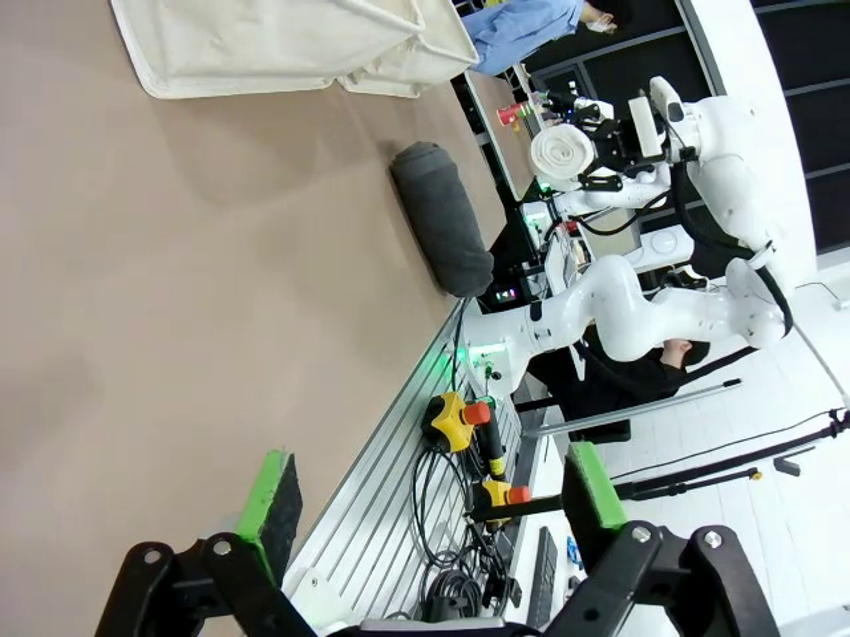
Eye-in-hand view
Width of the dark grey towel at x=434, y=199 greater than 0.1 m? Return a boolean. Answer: false
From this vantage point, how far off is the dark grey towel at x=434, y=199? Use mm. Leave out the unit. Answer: 582
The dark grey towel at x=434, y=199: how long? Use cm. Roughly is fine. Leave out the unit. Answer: 21
